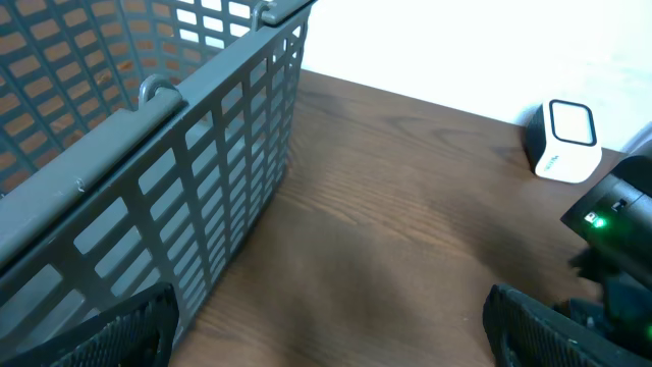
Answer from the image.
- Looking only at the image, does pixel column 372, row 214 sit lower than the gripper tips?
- no
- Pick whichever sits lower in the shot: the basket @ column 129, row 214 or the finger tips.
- the finger tips
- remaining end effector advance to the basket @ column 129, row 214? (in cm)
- approximately 5.8 cm
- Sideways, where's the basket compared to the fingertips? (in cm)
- left 9.1 cm
